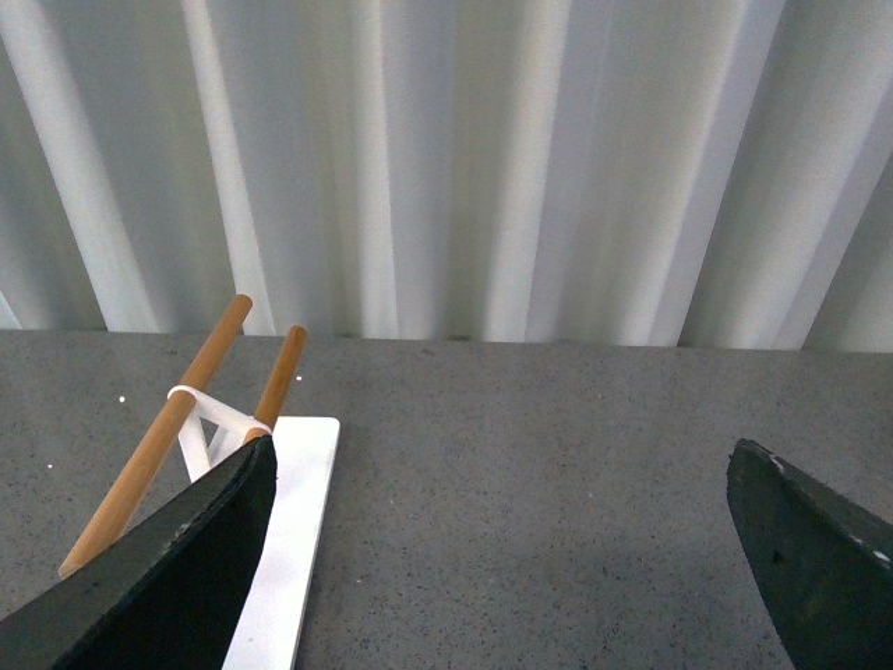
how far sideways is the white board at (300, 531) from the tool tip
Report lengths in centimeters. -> Something like 11.6 cm left.
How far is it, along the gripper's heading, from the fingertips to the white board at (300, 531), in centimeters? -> Around 20.9 cm forward.
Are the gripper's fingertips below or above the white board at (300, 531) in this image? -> In the image, the gripper's fingertips are above the white board at (300, 531).
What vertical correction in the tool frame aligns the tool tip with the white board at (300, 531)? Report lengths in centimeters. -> The gripper should go 25.7 cm down.
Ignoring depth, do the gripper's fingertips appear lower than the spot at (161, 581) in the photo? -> No.
